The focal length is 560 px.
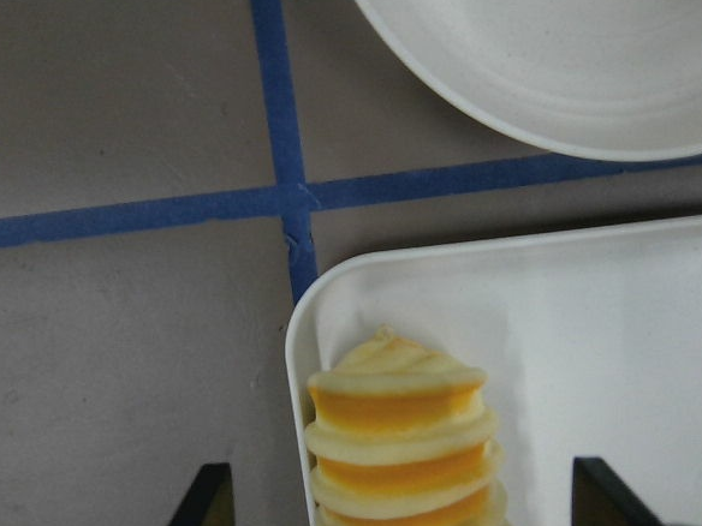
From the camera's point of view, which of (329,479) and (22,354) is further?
(22,354)

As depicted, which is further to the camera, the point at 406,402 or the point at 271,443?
the point at 271,443

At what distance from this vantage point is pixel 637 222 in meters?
0.200

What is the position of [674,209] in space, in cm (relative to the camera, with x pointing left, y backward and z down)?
(-11.6, -19.9, -1.9)

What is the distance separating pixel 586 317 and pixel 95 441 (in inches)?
7.39

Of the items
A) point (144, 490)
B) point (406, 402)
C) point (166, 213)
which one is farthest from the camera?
point (144, 490)

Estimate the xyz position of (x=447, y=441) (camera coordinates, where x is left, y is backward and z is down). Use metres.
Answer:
(-0.030, -0.170, 0.055)

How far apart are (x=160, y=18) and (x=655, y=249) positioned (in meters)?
0.187

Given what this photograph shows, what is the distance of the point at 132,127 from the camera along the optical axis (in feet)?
0.615

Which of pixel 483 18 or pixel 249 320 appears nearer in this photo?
pixel 483 18

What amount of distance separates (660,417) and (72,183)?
23.1cm

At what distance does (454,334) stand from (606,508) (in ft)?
0.288

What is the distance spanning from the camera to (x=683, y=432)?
0.703ft

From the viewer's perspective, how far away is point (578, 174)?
7.69 inches

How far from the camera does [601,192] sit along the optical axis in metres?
0.197

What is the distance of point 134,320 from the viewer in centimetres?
20.0

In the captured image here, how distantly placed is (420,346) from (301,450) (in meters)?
0.056

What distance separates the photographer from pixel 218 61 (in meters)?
0.184

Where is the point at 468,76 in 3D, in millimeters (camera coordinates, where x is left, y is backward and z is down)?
(-36, -174, -58)

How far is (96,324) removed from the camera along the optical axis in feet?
0.656

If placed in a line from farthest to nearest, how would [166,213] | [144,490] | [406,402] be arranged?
[144,490]
[166,213]
[406,402]

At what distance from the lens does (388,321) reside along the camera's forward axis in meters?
0.202

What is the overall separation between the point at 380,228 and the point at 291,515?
118 millimetres
